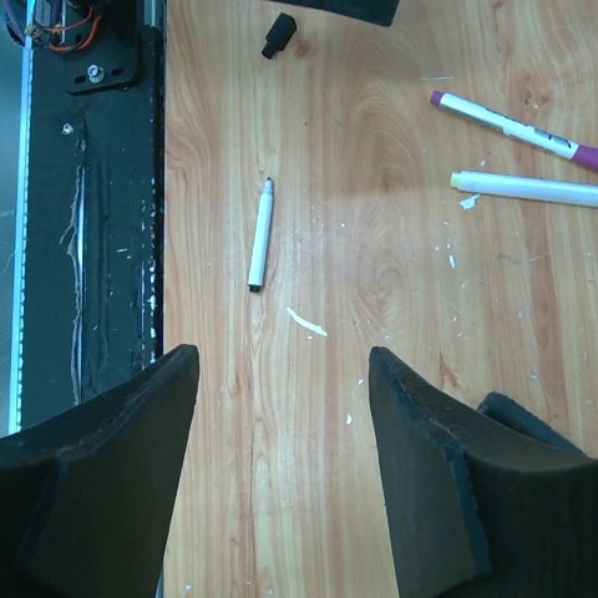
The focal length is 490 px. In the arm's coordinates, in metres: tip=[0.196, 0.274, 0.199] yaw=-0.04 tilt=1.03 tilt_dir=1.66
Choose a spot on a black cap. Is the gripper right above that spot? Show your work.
Black cap: at (283, 30)
Where the gripper would land: (349, 364)
Offset right in the picture ~ -0.045 m
Offset up in the picture ~ 0.248 m
Picture right, in the arm's axes = (cos(yaw), sin(yaw)) = (cos(-0.04), sin(-0.04)) = (0.999, -0.040)
Picture up, in the arm's axes = (-sin(yaw), cos(yaw)) = (0.040, 0.999)
Move = offset right * picture right + offset up * picture up = -0.045 * (0.999, -0.040) + 0.248 * (0.040, 0.999) = (-0.035, 0.250) m
Target = tip + move = (0.196, 0.274) + (-0.035, 0.250) = (0.161, 0.524) m
Distance to move = sqrt((-0.035)**2 + 0.250**2) = 0.252 m
Lined up (within 0.02 m)? 0.252 >= 0.02, so no
